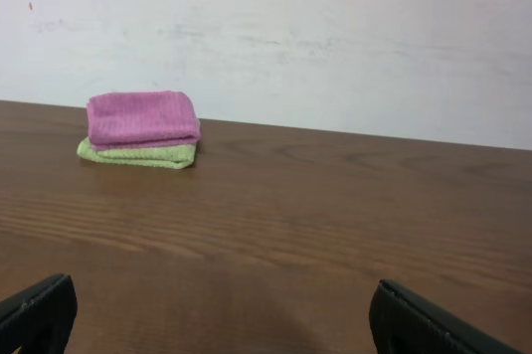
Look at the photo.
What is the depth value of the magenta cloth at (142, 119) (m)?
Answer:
0.467 m.
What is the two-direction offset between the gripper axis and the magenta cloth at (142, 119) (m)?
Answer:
0.113 m to the left and 0.056 m down.
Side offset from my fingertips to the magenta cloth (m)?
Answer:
0.113 m to the left.
